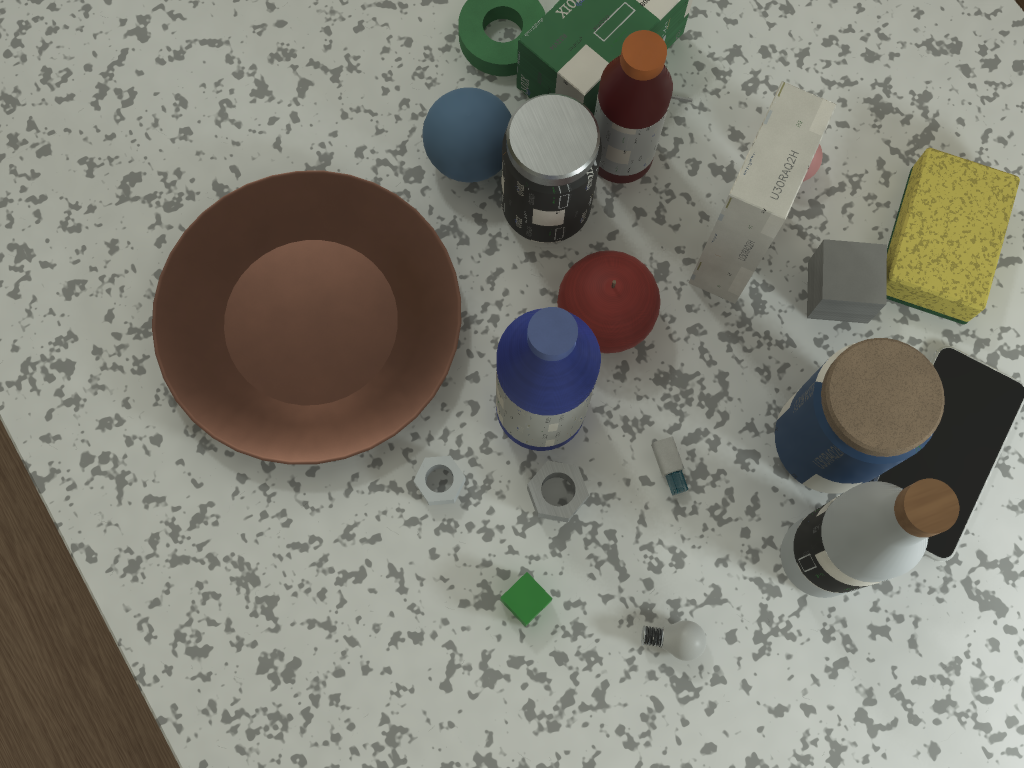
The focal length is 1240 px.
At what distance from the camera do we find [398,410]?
0.895m

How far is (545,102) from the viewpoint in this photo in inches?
33.36

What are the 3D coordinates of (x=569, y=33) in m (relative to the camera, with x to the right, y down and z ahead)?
(0.042, -0.259, 0.913)

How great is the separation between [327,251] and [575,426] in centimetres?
23.8

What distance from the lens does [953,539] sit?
2.911ft

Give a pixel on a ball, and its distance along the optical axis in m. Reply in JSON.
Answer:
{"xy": [466, 134], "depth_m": 0.898}

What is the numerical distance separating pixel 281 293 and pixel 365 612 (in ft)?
0.810

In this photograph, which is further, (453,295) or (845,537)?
(453,295)

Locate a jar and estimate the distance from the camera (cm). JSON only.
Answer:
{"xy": [550, 167], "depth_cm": 83.5}

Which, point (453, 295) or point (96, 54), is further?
point (96, 54)

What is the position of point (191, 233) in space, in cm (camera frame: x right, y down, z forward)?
(-23.9, -11.2, 92.2)

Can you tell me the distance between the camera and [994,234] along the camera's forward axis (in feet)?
3.002

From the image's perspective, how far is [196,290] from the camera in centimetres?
92.2

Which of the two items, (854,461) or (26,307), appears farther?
(26,307)

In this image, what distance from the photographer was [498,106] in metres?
0.911

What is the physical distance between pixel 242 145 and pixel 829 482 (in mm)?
513

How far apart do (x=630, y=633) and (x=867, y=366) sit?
25.3 cm

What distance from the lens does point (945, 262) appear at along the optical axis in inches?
35.78

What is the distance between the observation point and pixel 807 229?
0.955m
